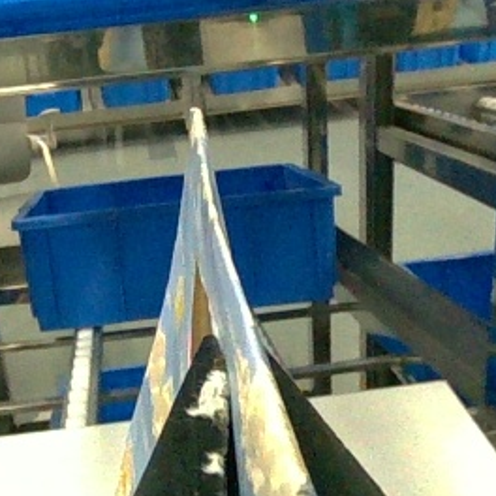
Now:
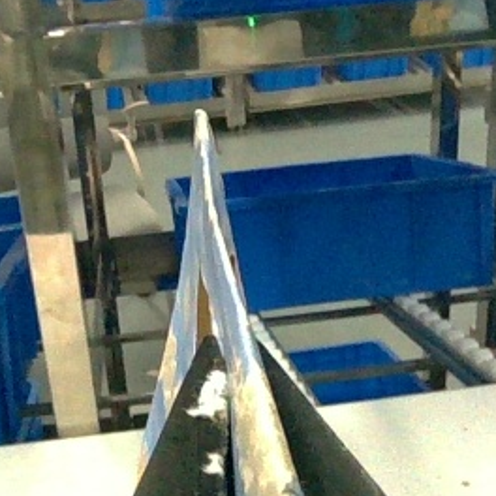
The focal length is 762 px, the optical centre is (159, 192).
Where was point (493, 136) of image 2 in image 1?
[363, 148]
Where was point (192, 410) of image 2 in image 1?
on the gripper
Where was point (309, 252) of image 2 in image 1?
[144, 267]
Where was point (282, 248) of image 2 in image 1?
[117, 263]
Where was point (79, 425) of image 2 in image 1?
out of view
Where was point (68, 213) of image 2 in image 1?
out of view
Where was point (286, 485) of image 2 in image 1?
on the gripper
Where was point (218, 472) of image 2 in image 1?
on the gripper
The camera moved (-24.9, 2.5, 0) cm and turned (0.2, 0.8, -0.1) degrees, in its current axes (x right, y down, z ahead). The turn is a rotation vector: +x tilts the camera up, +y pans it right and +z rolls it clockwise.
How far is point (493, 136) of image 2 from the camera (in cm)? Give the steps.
Same point in image 1: (363, 148)
Lens distortion: small
Corrected for the turn = (363, 148) rotated by (-0.2, -0.8, 0.1) degrees = (352, 151)
Disparity in x = 352 - 493 = -141 px
Pixels from centre = 352 - 159 = 193 px
Depth = (focal length · move right - pixels from centre · move ahead) / disparity = (762 · (-24.9) - 193 · 0) / (-141) = (-18973.8 - 0) / (-141) = -18973.8 / (-141) = 134.6 cm
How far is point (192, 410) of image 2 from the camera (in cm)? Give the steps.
Same point in image 1: it moves with the camera, so can't triangulate
Depth ≈ 8.0 cm
